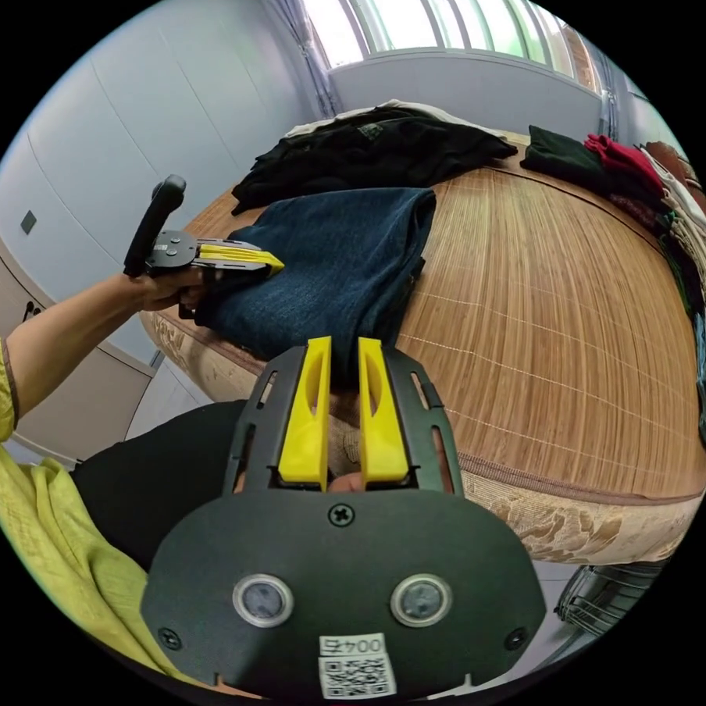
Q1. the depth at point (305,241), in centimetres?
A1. 37.2 cm

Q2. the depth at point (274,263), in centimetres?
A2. 35.1 cm

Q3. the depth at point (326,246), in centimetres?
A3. 35.4 cm

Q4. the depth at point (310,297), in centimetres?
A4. 31.0 cm

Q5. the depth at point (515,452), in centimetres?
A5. 21.4 cm

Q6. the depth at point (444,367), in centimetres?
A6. 28.9 cm

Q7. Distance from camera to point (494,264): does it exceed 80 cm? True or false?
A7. False

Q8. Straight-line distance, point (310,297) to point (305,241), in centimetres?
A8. 14.4 cm

